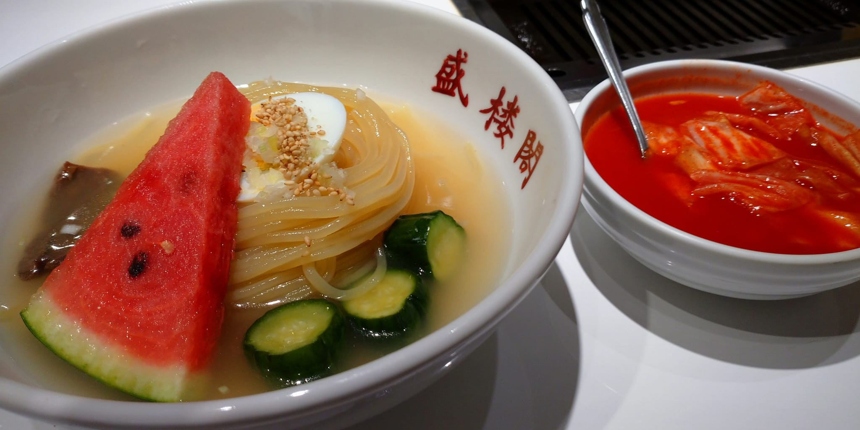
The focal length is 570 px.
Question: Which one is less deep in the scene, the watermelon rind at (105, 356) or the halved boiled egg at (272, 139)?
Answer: It's the watermelon rind.

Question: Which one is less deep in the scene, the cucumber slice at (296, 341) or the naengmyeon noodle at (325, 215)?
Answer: It's the cucumber slice.

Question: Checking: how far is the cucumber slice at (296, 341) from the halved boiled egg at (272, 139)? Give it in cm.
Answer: Roughly 8.3 cm in a straight line.

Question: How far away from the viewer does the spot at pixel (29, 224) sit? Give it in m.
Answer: Close to 0.213 m.

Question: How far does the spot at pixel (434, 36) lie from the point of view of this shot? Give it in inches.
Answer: It's about 9.8 in away.

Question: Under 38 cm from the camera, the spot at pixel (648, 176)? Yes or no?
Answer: Yes.

